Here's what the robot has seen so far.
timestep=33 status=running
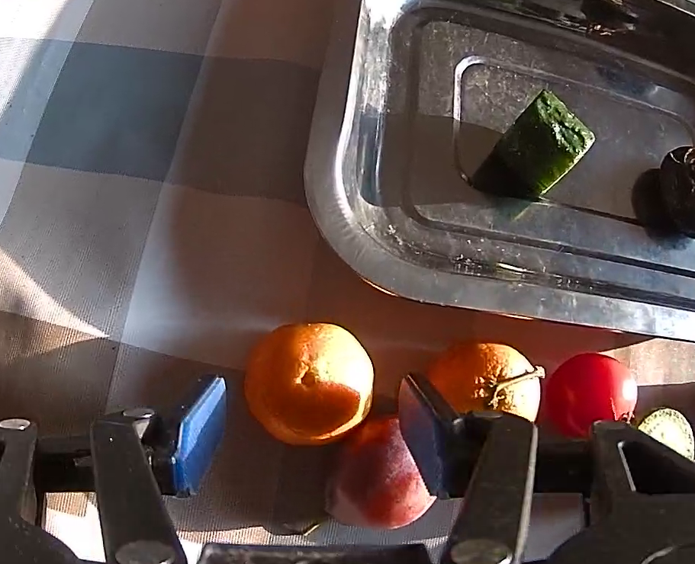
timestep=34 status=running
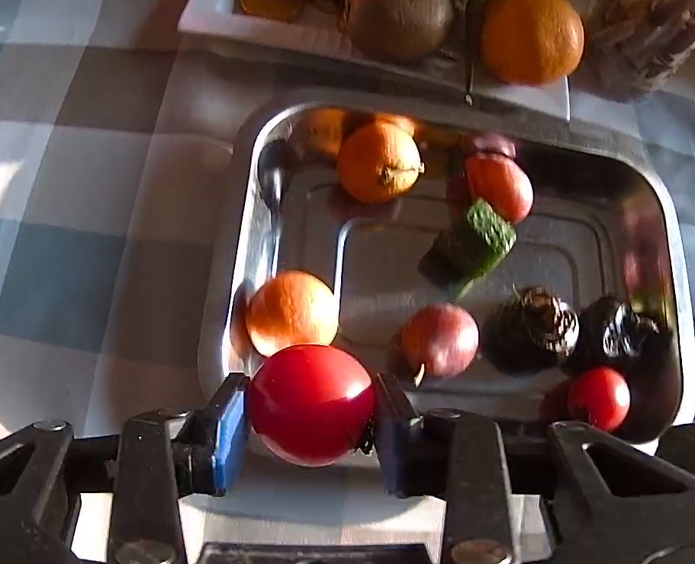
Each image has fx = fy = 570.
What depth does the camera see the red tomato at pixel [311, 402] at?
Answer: In camera coordinates, the red tomato at pixel [311, 402] has a depth of 0.135 m.
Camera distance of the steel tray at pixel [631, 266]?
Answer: The distance from the camera to the steel tray at pixel [631, 266] is 0.311 m.
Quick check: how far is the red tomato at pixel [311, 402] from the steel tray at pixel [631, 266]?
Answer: Straight-line distance, the red tomato at pixel [311, 402] to the steel tray at pixel [631, 266]: 0.254 m.
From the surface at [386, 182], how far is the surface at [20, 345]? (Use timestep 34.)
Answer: The real-world distance between the surface at [386, 182] and the surface at [20, 345] is approximately 0.203 m.
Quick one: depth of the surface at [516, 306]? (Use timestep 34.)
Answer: Looking through the camera, the surface at [516, 306] is about 0.277 m away.
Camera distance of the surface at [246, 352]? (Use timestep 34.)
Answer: The camera is separated from the surface at [246, 352] by 0.258 m.
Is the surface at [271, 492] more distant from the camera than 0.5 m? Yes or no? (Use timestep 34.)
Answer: No.
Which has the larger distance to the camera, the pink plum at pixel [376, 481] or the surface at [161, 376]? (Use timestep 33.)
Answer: Given the pink plum at pixel [376, 481] and the surface at [161, 376], the farther one from the lens is the surface at [161, 376].
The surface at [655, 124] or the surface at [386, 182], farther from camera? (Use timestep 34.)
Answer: Of the surface at [655, 124] and the surface at [386, 182], the one farther from the camera is the surface at [655, 124].
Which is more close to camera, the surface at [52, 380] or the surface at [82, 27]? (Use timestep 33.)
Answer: Between the surface at [82, 27] and the surface at [52, 380], the nearer to the camera turns out to be the surface at [52, 380].
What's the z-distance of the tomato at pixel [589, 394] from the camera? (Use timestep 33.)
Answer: From where the picture was taken, the tomato at pixel [589, 394] is about 0.184 m away.
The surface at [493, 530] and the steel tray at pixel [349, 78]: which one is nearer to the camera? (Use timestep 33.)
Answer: The nearer to the camera, of the surface at [493, 530] and the steel tray at pixel [349, 78], is the surface at [493, 530].
